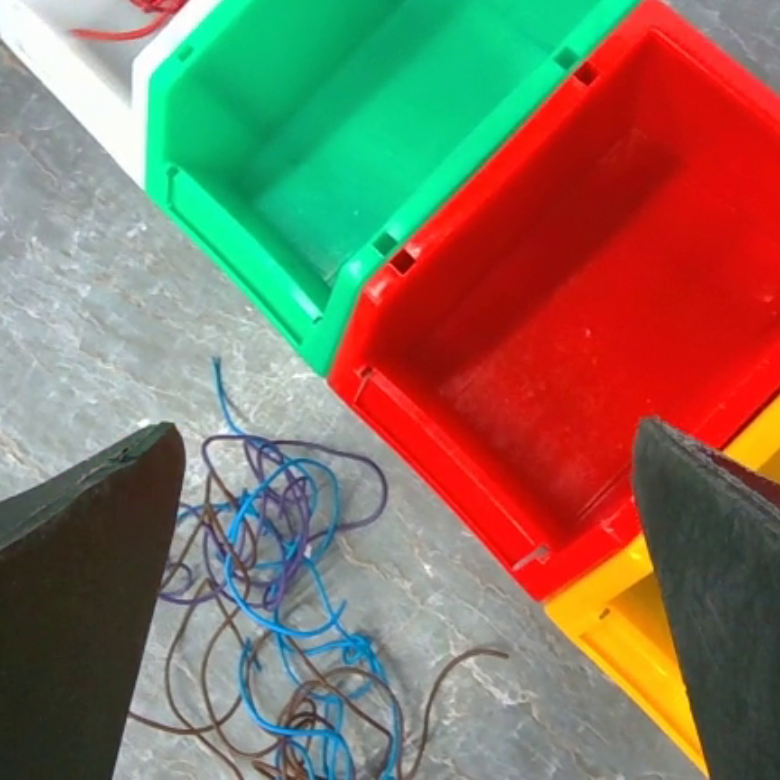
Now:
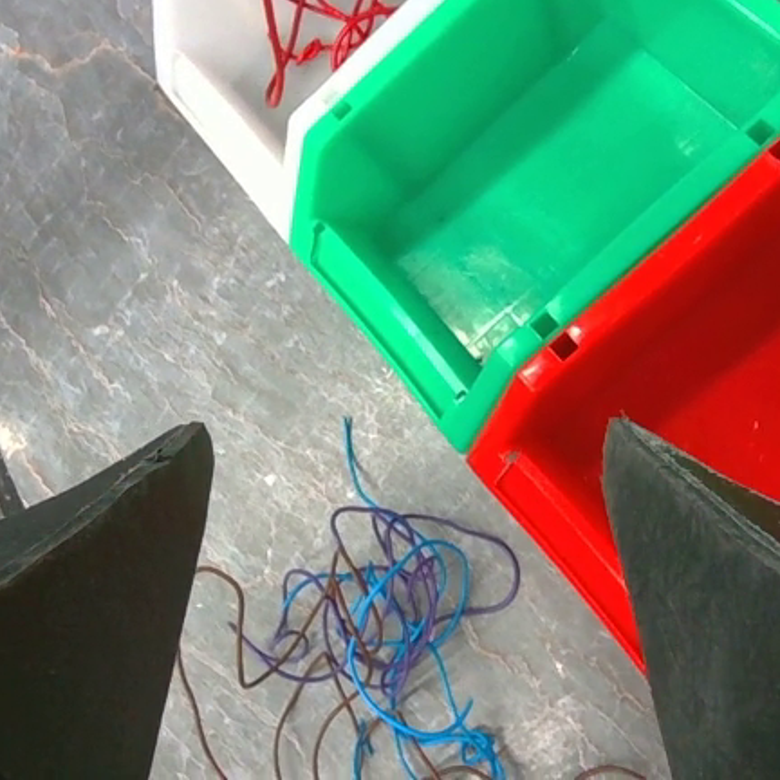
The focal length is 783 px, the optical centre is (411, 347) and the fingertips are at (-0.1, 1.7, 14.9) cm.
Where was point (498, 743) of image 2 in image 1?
[376, 643]
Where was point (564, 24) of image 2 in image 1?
out of view
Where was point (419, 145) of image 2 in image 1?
[267, 89]
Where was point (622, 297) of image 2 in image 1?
[453, 212]
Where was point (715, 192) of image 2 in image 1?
[530, 113]
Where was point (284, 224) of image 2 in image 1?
[139, 171]
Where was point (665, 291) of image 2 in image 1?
[491, 205]
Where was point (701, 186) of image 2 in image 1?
[517, 109]
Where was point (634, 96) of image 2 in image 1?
[470, 39]
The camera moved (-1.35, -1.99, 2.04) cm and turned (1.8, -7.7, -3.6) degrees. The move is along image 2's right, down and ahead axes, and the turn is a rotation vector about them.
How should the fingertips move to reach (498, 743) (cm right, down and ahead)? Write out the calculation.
Same point in image 1: (376, 643)
Lens distortion: small
Without the rotation = (376, 643) rotated by (-1.8, 7.7, 3.6) degrees = (462, 672)
Shift in y = 672 - 743 = -71 px
Pixels from centre = 672 - 347 = 325 px
Depth = (focal length * move down - pixels from centre * move ahead) / shift = (783 * (-1.99) - 325 * 2.04) / (-71) = (-1558.17 - 663) / (-71) = -2221.17 / (-71) = 31.3 cm
Right of the camera: about 3.5 cm
Down from the camera: about 16.0 cm
From the fingertips = (right, down, depth) - fingertips = (3.5, 16.0, 31.3) - (-0.1, 1.7, 14.9) = (3.6, 14.3, 16.4) cm
Between the fingers? no
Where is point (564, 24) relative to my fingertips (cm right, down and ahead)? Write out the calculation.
Same point in image 1: out of view, so can't triangulate
Estimated depth: about 32.6 cm
Right of the camera: about 6.4 cm
Down from the camera: about -13.6 cm
From the fingertips = (right, down, depth) - fingertips = (6.4, -13.6, 32.6) - (-0.1, 1.7, 14.9) = (6.5, -15.3, 17.7) cm
Between the fingers? no
